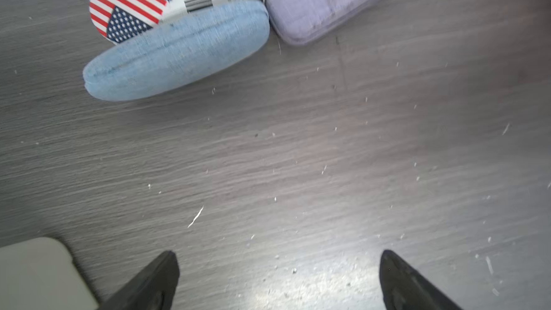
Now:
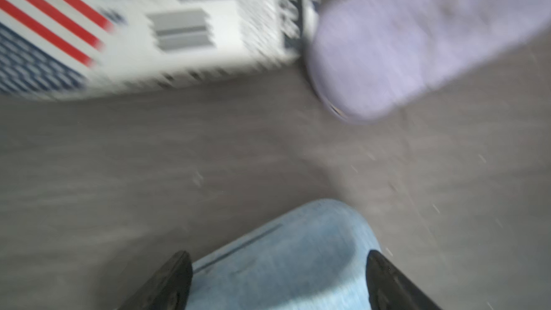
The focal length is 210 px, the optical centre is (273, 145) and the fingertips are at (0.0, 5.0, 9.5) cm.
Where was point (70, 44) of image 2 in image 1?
[149, 14]
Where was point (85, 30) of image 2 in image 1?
[156, 6]
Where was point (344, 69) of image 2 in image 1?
[284, 10]
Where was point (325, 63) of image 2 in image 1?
[273, 9]
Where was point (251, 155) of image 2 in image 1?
[243, 74]
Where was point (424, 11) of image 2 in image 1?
out of view
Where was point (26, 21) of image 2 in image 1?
[132, 6]
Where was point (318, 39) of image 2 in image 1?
out of view
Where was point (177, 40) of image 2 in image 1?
[196, 6]
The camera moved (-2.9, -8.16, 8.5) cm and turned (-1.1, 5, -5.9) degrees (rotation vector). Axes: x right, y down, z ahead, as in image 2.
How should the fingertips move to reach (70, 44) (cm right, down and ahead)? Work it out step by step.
In image 1: (149, 14)
Lens distortion: small
With the camera's turn undone = (149, 14) rotated by (1.1, -5, 5.9) degrees = (137, -13)
Shift in x = 137 − 70 = 67 px
Pixels from centre = 137 − 273 = -136 px
Depth = (focal length × move right − pixels from centre × move ahead) / shift = (210 × (-2.9) − (-136) × 8.5) / 67 = (-609 − (-1156)) / 67 = 547 / 67 = 8.2 cm
Right of the camera ≈ -8.0 cm
Down from the camera ≈ -3.7 cm
From the fingertips = (right, down, depth) − fingertips = (-8.0, -3.7, 8.2) − (0.0, 5.0, 9.5) = (-8.0, -8.7, -1.3) cm
Would closing now pinch that exact spot? no
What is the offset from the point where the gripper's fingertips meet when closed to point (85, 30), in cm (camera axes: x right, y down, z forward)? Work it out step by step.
In image 1: (156, 6)
Lens distortion: small
With the camera's turn undone = (156, 6) rotated by (1.1, -5, 5.9) degrees = (145, -20)
Shift in x = 145 − 85 = 60 px
Pixels from centre = 145 − 273 = -128 px
Depth = (focal length × move right − pixels from centre × move ahead) / shift = (210 × (-2.9) − (-128) × 8.5) / 60 = (-609 − (-1088)) / 60 = 479 / 60 = 8.0 cm
Right of the camera ≈ -7.2 cm
Down from the camera ≈ -4.1 cm
From the fingertips = (right, down, depth) − fingertips = (-7.2, -4.1, 8.0) − (0.0, 5.0, 9.5) = (-7.2, -9.1, -1.5) cm
Would closing now pinch that exact spot? no
